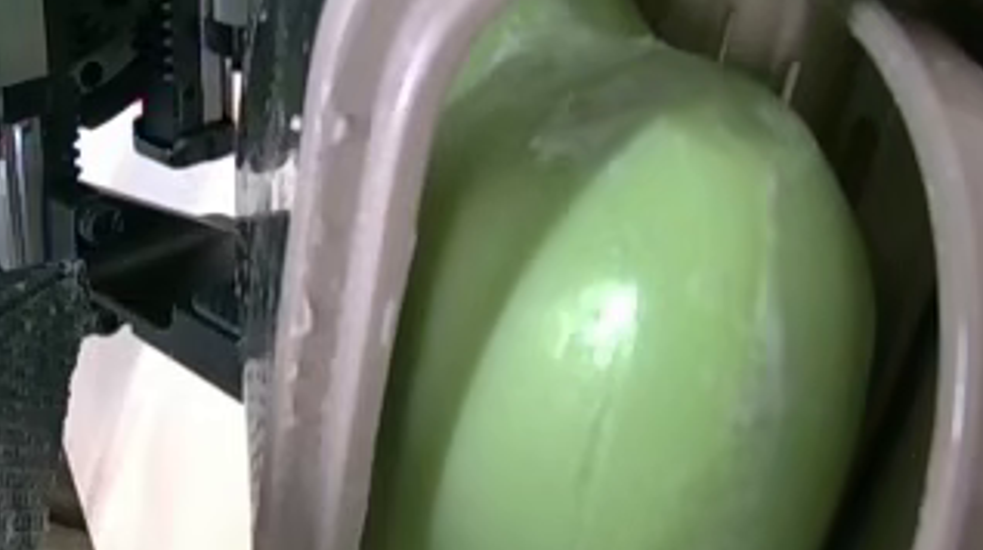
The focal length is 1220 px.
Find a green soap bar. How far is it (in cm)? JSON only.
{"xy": [635, 347], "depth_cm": 6.0}
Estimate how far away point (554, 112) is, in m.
0.067
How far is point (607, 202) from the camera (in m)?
0.062
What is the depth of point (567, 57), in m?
0.071
